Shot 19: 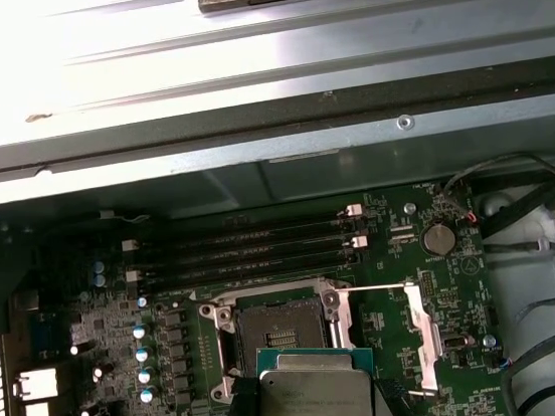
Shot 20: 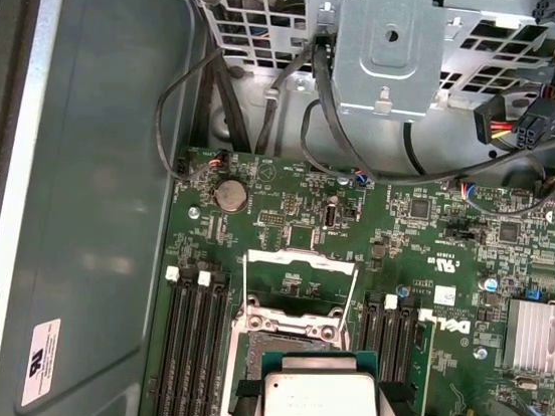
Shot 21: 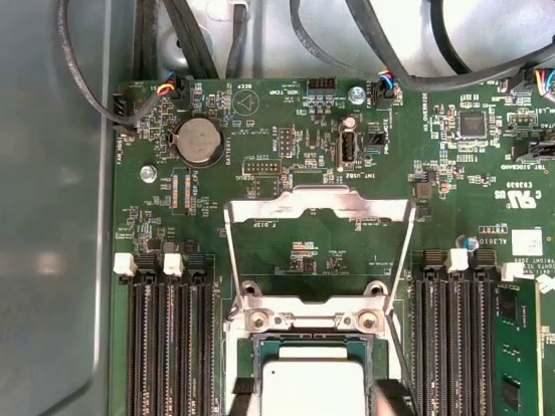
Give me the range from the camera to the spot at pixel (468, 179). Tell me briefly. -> Looks like 17.5 centimeters.
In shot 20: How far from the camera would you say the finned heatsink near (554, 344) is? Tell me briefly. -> Around 23.2 centimeters.
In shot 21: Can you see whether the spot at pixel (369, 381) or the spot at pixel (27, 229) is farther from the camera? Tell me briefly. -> Looks like the spot at pixel (369, 381).
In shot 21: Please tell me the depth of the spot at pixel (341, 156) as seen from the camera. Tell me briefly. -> I'd say 16.5 centimeters.
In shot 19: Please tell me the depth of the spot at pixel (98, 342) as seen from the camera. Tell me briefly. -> About 26.8 centimeters from the camera.
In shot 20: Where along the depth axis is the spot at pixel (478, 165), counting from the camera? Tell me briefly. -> Around 24.5 centimeters.
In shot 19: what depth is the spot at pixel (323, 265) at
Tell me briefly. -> About 26.4 centimeters.
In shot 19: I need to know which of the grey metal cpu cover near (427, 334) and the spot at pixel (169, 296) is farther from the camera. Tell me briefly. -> The spot at pixel (169, 296), I'd say.
